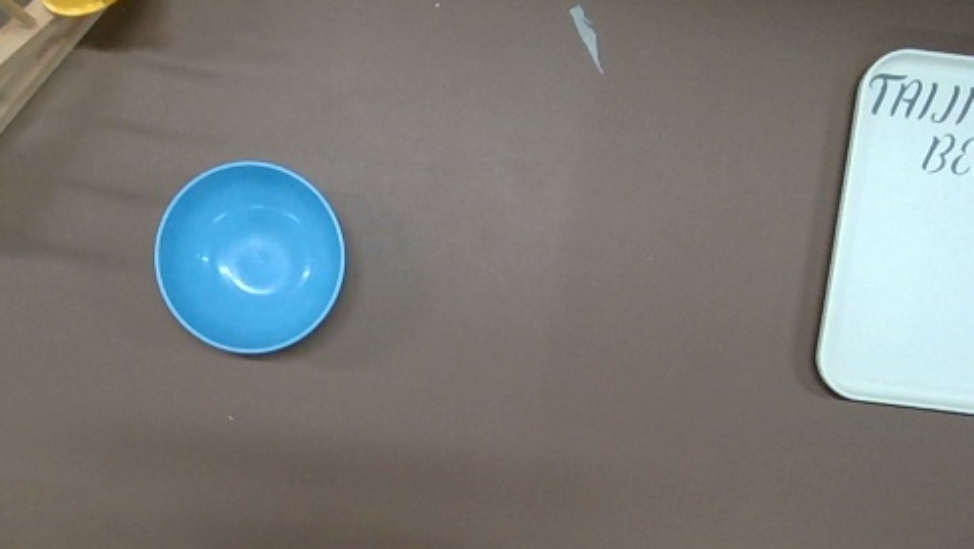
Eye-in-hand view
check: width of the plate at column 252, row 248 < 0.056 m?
No
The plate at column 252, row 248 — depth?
Around 574 mm
